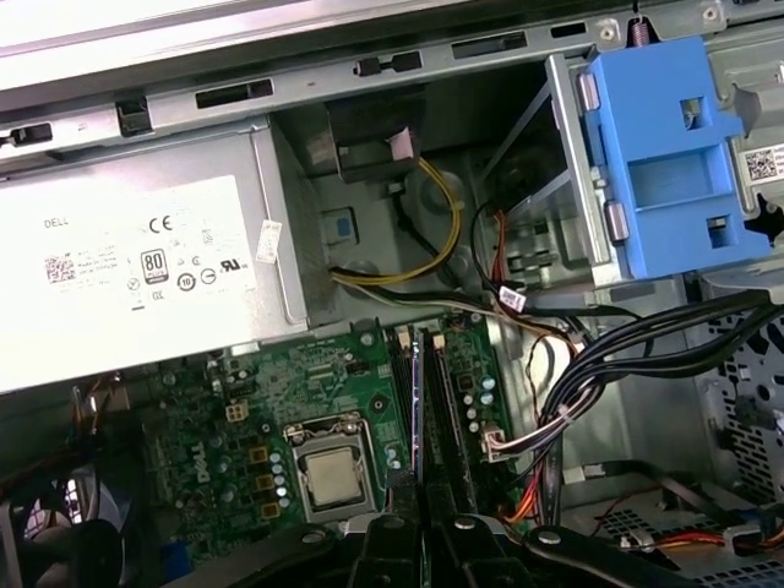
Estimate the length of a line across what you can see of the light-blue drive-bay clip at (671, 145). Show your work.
Physical size: about 8.1 cm
Edges: (649, 45), (699, 268)
Size in the image = sqrt((699 - 649)^2 + (268 - 45)^2) = 229 px
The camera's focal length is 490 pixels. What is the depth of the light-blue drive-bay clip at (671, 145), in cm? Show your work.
Distance = focal length * physical size / size in the image = 490 * 8.1 / 229 = 17.3 cm
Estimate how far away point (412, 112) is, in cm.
18.0
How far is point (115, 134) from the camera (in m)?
0.169
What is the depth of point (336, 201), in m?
0.331
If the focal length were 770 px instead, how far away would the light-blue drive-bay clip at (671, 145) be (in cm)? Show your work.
Distance = focal length * physical size / size in the image = 770 * 8.1 / 229 = 27.2 cm
